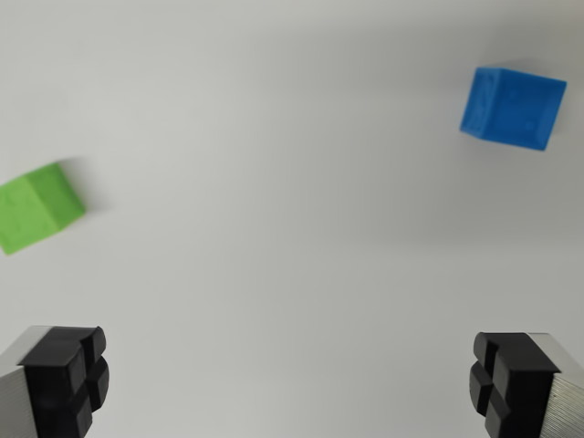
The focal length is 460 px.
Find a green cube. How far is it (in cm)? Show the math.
Location: (36, 208)
Edges: (19, 176), (47, 236)
Size in pixels = sqrt((47 - 19)**2 + (236 - 176)**2) = 66 px
Real size ~ 5.4 cm
Depth = focal length * real size / size in pixels = 460 * 5.4 / 66 = 37.6 cm
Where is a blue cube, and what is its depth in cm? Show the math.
Location: (513, 108)
Edges: (468, 98), (556, 117)
Size in pixels = sqrt((556 - 468)**2 + (117 - 98)**2) = 90 px
Real size ~ 6.9 cm
Depth = focal length * real size / size in pixels = 460 * 6.9 / 90 = 35.3 cm
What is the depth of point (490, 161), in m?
0.421
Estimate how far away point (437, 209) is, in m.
0.435
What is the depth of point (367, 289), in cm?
46.1
